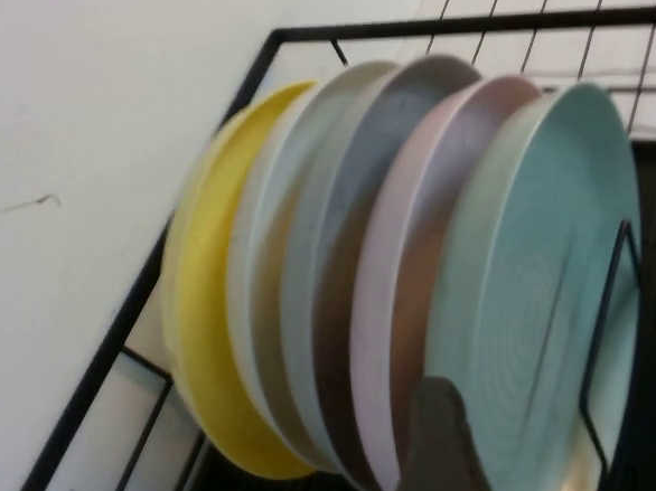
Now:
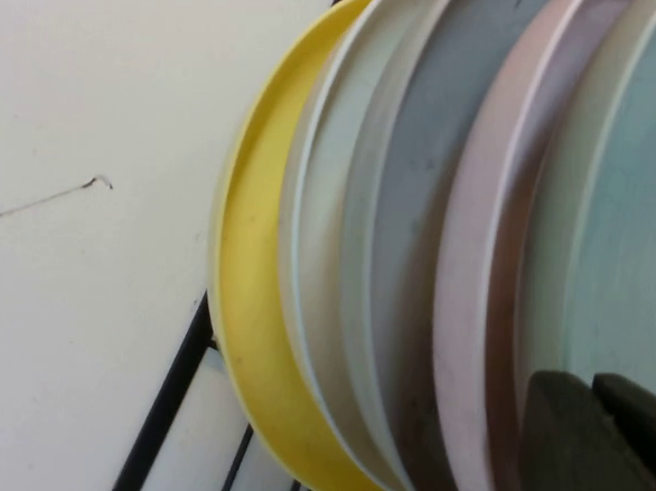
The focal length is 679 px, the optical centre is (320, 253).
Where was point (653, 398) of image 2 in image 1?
on the gripper
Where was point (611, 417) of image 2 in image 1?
on the gripper
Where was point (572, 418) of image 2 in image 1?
on the gripper
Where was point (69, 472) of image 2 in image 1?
out of view
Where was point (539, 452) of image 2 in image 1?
on the gripper
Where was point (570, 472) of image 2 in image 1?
on the gripper
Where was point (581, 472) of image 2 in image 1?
on the gripper
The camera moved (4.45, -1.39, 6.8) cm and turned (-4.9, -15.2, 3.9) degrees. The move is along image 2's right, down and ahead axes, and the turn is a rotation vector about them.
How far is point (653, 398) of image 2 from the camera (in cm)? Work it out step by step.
In image 1: it moves with the camera, so can't triangulate
Estimated depth ≈ 10.4 cm
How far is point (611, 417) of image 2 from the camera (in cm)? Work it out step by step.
In image 1: it moves with the camera, so can't triangulate
Estimated depth ≈ 9.9 cm
